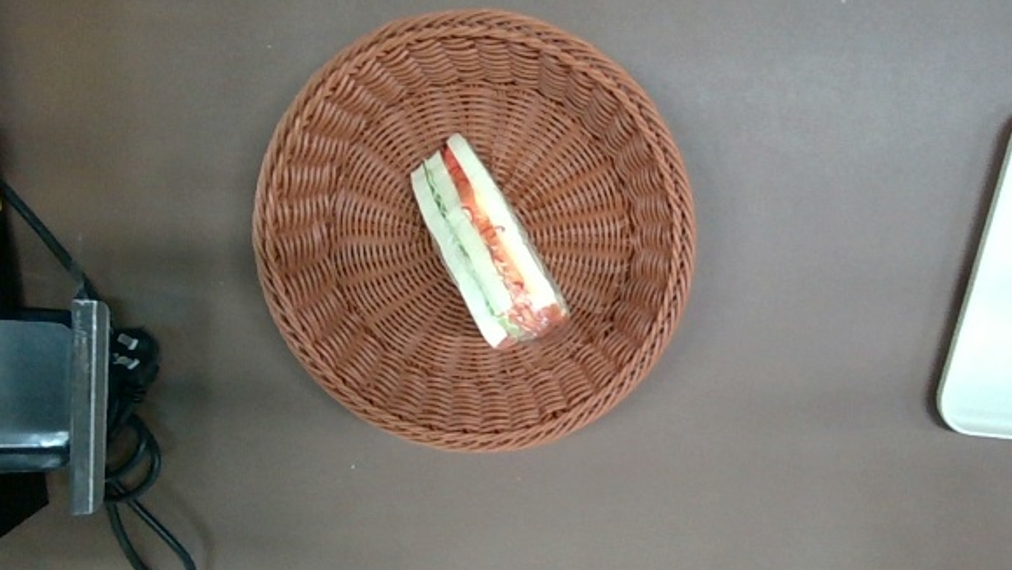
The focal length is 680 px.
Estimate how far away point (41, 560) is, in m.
0.555
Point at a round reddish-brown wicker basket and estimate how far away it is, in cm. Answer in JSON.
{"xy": [331, 172], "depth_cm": 47.2}
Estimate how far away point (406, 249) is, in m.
0.487
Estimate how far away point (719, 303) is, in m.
0.526
